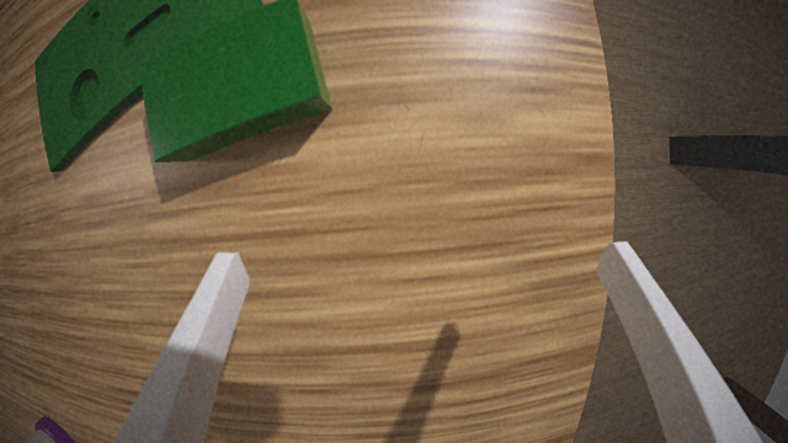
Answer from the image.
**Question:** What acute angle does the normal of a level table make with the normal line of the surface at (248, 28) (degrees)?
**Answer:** 0

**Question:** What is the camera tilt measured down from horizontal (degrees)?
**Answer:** 80

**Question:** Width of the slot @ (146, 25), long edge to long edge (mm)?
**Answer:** 11

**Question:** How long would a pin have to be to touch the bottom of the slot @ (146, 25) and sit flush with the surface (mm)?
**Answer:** 5

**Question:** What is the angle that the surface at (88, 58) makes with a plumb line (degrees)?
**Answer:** 90

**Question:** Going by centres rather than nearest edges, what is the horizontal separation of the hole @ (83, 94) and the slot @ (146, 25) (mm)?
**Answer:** 59

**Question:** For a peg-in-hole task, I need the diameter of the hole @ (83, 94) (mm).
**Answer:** 32

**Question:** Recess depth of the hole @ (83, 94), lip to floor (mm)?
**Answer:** 8

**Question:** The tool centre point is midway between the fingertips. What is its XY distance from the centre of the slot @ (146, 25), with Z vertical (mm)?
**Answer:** 179

